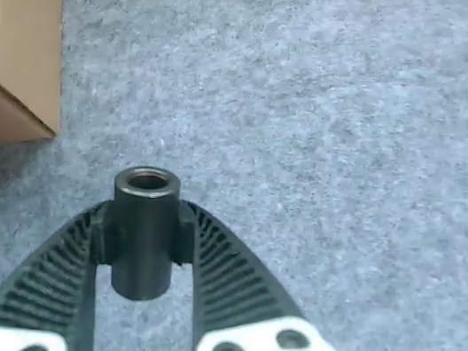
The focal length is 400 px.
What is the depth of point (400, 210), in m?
0.172
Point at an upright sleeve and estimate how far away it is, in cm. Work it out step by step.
Location: (143, 263)
Edges: (138, 299), (144, 167)
Span in pixels = sqrt((144 - 138)^2 + (299 - 167)^2) = 132 px
Physical span ≈ 3.9 cm
Distance from the camera = focal length * physical span / span in pixels = 400 * 3.9 / 132 = 11.8 cm
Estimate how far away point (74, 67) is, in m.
0.218
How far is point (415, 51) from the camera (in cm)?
19.6
